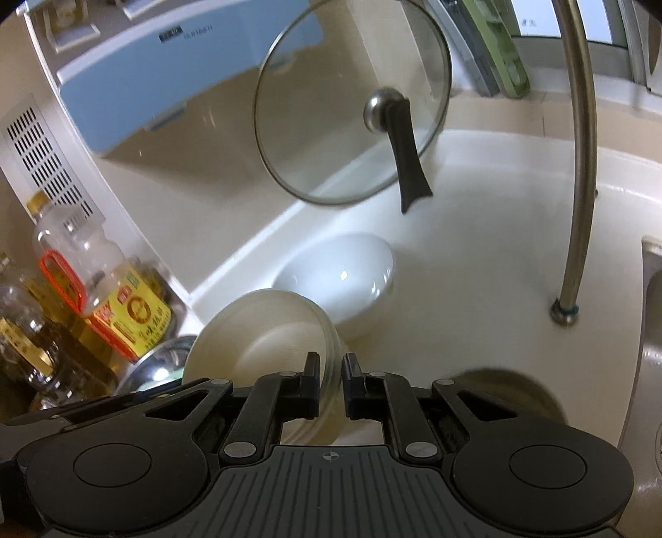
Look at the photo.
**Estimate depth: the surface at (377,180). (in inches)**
19.7 inches

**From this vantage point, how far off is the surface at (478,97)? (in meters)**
0.392 meters

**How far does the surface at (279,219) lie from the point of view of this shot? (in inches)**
16.9 inches

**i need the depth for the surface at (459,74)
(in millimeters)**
421 millimeters

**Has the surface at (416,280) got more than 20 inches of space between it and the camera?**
no

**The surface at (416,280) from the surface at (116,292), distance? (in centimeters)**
37.6 centimeters

